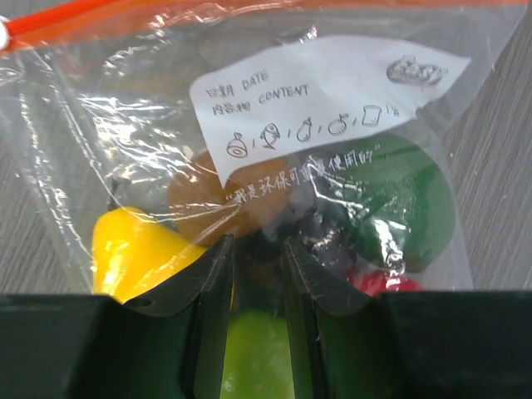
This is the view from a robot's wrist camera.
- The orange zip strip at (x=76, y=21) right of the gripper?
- no
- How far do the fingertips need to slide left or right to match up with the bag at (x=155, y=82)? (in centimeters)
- left: 6.0 cm
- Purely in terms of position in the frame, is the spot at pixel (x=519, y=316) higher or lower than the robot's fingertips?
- lower
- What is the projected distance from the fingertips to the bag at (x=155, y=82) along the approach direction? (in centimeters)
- about 9.6 cm
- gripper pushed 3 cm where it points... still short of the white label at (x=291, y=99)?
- yes
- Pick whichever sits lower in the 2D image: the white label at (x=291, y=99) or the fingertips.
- the fingertips
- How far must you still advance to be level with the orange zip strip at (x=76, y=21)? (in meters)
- about 0.081 m
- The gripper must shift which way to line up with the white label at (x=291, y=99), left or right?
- right
